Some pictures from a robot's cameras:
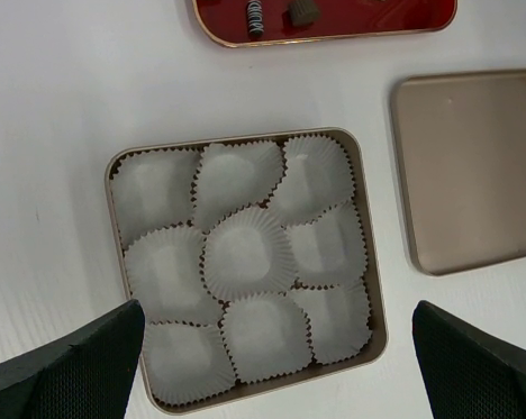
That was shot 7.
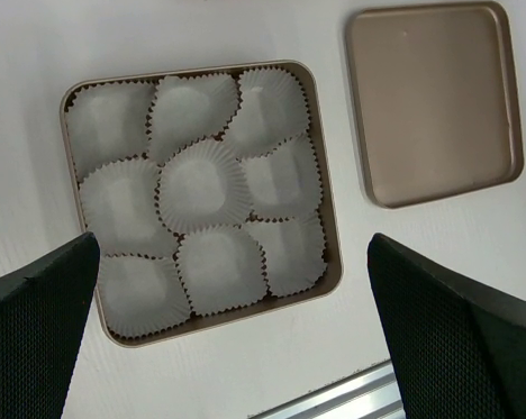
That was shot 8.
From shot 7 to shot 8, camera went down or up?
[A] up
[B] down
B

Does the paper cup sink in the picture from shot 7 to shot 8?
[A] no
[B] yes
A

